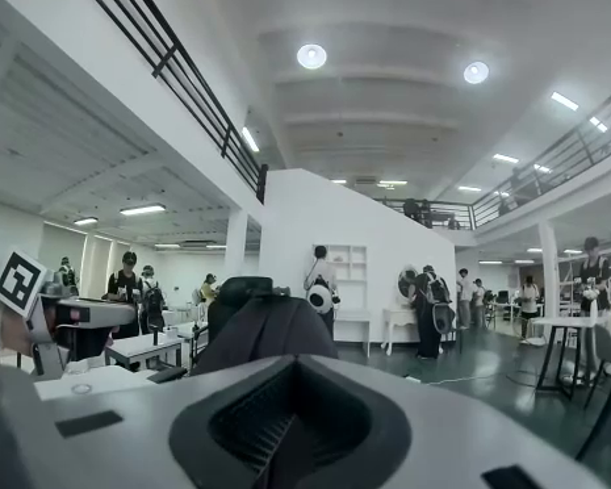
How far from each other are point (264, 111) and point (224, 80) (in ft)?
4.19

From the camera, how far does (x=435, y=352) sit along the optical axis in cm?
240.6

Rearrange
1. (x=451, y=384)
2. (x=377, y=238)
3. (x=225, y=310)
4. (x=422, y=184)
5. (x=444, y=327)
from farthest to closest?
(x=422, y=184) → (x=377, y=238) → (x=444, y=327) → (x=451, y=384) → (x=225, y=310)

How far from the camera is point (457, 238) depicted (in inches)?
180.67

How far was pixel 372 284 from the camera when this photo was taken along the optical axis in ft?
10.75

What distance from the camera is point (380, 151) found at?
5693 mm

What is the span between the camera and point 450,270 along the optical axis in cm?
327.3

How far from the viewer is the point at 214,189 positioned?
230.6 centimetres

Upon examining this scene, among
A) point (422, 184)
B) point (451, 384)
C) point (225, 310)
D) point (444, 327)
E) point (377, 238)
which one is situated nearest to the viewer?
point (225, 310)

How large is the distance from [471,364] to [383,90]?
552.6cm

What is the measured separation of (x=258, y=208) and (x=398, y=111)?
428.9cm

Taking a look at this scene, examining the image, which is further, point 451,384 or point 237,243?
point 237,243

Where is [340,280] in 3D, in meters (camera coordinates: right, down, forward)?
(0.604, 0.614, 3.305)

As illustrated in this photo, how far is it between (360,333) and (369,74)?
5.25 metres

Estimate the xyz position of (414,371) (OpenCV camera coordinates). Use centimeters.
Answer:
(141.4, 162.7, 210.5)

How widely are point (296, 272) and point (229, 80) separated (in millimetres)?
3336

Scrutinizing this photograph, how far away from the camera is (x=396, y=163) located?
603.2 cm

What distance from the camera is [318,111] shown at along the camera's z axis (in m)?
4.47

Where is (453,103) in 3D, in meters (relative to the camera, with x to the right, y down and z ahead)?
(3.604, -3.444, 3.573)

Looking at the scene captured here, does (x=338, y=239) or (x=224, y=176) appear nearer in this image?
(x=224, y=176)

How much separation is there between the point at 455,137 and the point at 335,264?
5141mm

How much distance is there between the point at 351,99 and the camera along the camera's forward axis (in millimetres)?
4119

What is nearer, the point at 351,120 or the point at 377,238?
the point at 377,238
